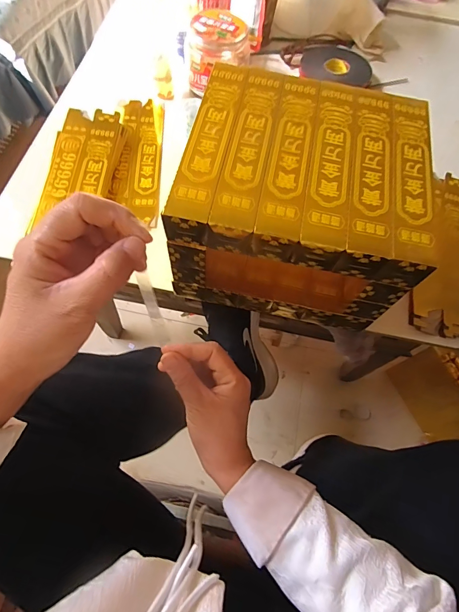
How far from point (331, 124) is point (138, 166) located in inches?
12.44

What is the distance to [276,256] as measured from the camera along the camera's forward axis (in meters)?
0.346

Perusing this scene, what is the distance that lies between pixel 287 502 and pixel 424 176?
1.140ft

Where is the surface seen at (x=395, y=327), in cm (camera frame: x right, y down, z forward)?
(23.3, 3.0, 48.5)

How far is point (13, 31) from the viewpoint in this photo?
0.976 meters

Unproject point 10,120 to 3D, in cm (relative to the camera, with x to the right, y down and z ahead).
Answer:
(-66.2, -56.1, 104.9)

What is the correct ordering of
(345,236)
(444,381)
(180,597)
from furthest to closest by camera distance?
(444,381) → (345,236) → (180,597)

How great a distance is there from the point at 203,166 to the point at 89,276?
0.613ft

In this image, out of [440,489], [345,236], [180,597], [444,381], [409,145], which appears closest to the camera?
[180,597]

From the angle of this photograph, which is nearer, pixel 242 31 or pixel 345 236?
pixel 345 236

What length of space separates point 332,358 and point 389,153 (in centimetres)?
70.0

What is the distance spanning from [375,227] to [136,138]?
17.81 inches

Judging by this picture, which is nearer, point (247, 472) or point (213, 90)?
point (247, 472)

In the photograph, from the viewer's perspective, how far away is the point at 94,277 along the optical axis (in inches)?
8.41

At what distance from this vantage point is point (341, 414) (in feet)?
3.107

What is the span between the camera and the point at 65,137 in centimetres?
53.9

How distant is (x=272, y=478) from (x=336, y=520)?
6.8 centimetres

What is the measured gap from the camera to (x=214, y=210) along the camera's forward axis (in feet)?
1.058

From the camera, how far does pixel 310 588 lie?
0.290 metres

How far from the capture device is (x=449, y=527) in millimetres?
515

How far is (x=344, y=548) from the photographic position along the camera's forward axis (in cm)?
29.6

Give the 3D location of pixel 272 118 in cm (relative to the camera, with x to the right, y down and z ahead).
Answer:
(4.7, -20.4, 37.8)

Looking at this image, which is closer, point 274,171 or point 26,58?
point 274,171
